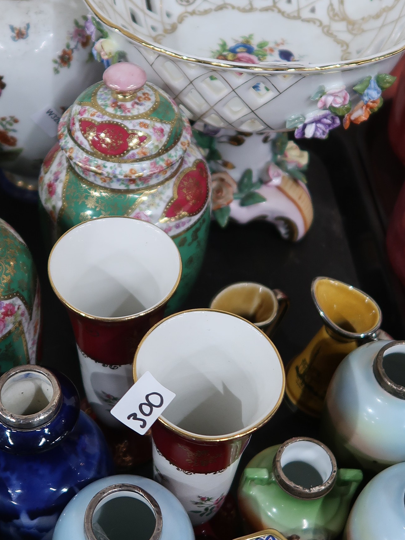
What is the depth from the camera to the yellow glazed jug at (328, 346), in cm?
82.5
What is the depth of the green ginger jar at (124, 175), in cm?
74.2
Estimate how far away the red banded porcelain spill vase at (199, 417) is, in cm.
66.2
